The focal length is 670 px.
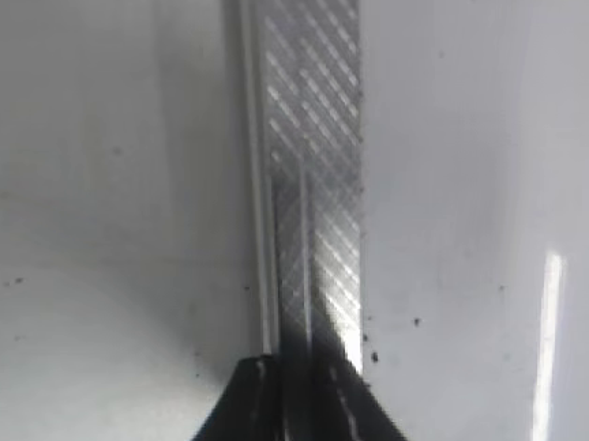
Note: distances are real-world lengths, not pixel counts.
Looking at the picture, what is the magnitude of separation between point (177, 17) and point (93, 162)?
2.7 centimetres

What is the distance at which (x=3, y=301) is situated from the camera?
0.366 feet

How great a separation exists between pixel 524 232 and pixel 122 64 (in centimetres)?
8.0

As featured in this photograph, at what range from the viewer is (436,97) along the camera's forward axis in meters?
0.118

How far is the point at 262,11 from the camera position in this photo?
0.105m

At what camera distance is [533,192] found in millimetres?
129

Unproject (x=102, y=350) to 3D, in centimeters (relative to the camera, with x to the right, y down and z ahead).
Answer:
(-3.4, 2.3, 11.8)

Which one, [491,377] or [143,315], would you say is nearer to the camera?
[143,315]

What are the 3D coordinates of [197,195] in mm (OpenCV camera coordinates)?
(-17, -4, 114)

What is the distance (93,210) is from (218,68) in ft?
0.103

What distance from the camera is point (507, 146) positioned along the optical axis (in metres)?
0.125

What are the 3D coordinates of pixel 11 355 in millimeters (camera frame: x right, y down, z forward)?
(-49, 23, 114)

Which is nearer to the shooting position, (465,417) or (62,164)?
(62,164)

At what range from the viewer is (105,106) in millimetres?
107

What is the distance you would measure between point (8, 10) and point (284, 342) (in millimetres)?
70

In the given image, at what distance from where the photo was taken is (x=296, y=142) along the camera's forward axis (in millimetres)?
111

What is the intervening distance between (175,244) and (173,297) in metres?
0.010

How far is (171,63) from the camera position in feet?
0.351

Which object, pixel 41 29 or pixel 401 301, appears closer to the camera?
pixel 41 29

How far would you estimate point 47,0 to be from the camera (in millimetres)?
100

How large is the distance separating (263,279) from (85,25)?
0.169ft
